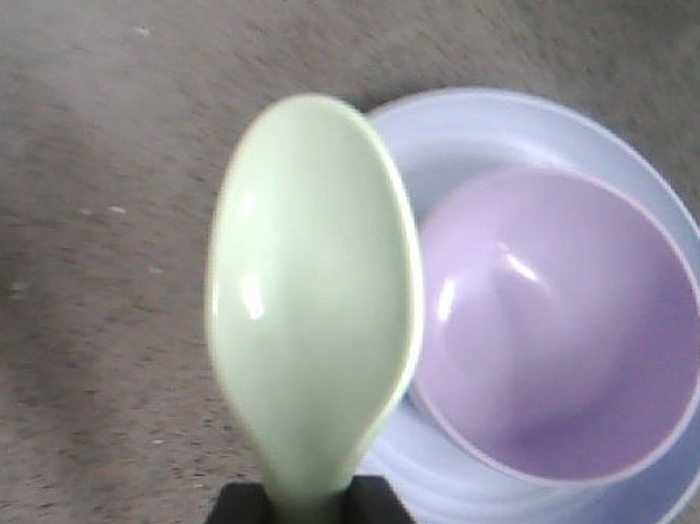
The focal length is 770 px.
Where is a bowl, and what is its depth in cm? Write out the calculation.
Position in the image: (564, 360)
Edge pixels: (554, 484), (571, 172)
Span in pixels = √((571 - 554)² + (484 - 172)²) = 312 px
Actual span ≈ 13.0 cm
Depth = focal length × actual span / span in pixels = 770 × 13.0 / 312 = 32.1 cm
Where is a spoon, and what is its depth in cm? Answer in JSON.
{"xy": [312, 310], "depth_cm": 12.0}
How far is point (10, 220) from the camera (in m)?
0.332
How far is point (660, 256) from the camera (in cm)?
32.9
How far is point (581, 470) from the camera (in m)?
0.301
